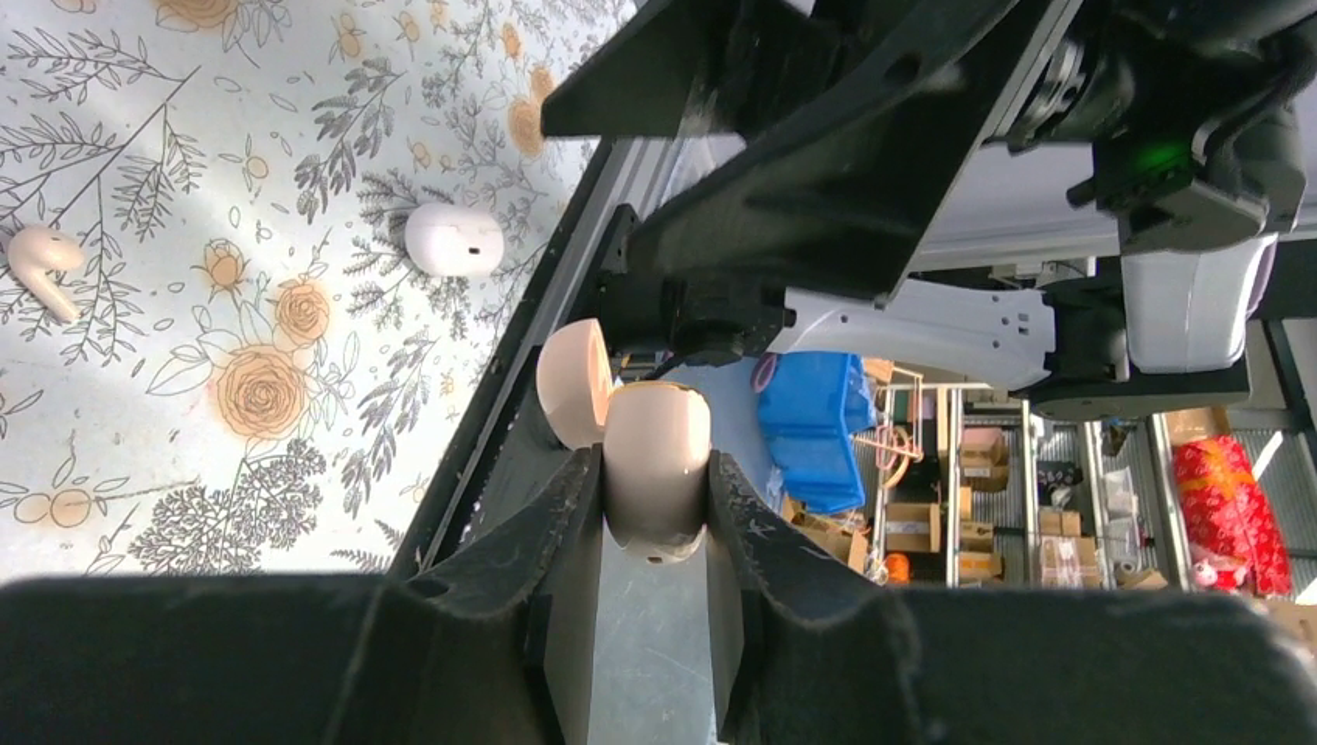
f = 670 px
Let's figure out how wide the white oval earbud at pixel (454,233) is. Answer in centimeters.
Roughly 3.8 centimeters.

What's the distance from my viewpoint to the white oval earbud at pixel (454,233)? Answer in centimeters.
Roughly 36.2 centimeters.

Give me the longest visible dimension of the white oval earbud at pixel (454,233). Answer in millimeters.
Roughly 57 millimeters.

